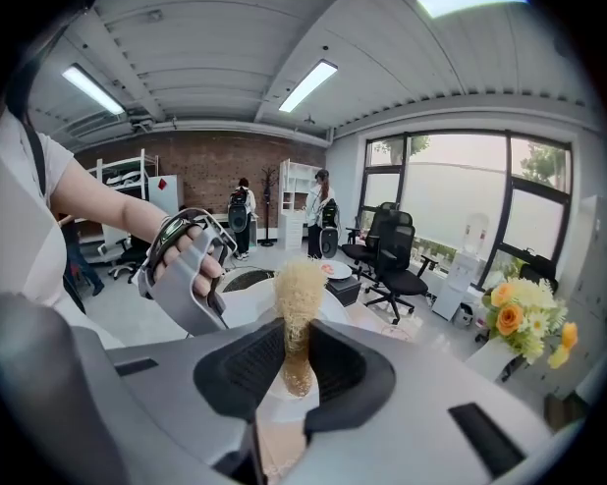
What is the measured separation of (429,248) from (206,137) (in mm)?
4690

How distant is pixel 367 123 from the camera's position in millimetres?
2285

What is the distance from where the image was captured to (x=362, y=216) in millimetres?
3233

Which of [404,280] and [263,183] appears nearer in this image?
[404,280]

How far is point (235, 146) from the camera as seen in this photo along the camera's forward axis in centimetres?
266.6

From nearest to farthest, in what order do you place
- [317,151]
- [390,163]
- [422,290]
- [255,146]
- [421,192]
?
[422,290]
[421,192]
[390,163]
[255,146]
[317,151]

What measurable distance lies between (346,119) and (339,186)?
148.0 centimetres

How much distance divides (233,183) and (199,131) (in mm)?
1346

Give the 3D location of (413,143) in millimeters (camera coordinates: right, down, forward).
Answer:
(1963, -1759, 2023)

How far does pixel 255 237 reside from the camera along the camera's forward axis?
3031mm

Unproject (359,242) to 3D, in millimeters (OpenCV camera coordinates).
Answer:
(1099, -13, 2792)

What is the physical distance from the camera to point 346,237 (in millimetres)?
3387

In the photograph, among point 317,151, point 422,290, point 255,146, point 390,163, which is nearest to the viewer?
point 422,290

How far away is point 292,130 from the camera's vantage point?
2.867 meters

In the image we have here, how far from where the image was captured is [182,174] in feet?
7.653

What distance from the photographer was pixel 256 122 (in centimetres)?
251.8

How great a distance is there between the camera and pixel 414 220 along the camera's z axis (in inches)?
89.03

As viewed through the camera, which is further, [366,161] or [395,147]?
[366,161]

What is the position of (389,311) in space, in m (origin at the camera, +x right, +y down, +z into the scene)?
(1.044, 0.828, 1.552)

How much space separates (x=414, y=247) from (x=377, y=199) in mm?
1207

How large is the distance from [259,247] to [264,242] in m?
0.262

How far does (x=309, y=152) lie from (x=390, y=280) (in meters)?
3.434

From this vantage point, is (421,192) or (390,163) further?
(390,163)
